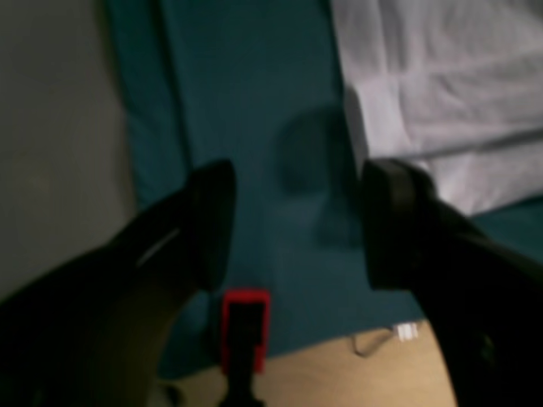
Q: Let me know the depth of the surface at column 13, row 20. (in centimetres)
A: 19 cm
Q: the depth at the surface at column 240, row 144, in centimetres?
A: 19 cm
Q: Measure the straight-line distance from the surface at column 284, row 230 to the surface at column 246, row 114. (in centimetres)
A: 7 cm
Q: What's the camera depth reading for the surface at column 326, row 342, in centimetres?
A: 20 cm
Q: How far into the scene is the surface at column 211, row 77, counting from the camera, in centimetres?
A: 19 cm
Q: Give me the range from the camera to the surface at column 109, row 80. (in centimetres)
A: 19 cm
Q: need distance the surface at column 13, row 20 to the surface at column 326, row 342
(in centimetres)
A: 27 cm
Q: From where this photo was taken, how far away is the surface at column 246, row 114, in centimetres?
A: 19 cm
